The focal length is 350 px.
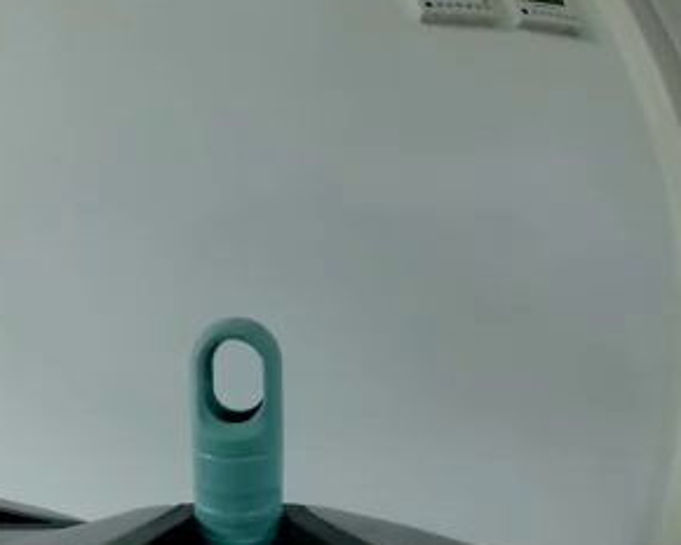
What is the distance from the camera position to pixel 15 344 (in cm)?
28.4

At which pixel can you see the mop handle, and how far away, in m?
[236,442], 0.080 m

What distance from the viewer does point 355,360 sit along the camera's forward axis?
0.305 m

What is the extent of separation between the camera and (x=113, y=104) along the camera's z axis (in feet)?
1.089

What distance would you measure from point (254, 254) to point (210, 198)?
2.83 inches

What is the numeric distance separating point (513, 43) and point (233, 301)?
0.406 meters

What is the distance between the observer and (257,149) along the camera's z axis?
0.329m

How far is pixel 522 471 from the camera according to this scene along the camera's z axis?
0.300m

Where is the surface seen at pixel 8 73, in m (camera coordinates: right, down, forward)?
(-0.442, -0.309, 0.336)

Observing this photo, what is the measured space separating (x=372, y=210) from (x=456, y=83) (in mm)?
165

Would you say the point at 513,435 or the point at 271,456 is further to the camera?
the point at 513,435

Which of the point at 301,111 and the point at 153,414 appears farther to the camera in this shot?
the point at 301,111

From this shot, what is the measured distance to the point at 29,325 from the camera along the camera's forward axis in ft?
0.948

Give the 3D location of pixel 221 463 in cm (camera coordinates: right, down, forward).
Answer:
(-2.9, 4.9, 7.9)

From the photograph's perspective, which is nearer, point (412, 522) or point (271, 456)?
point (271, 456)

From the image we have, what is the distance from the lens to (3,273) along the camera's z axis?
0.970ft

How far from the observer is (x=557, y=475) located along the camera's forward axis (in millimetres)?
302

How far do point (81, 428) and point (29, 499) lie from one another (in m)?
0.136
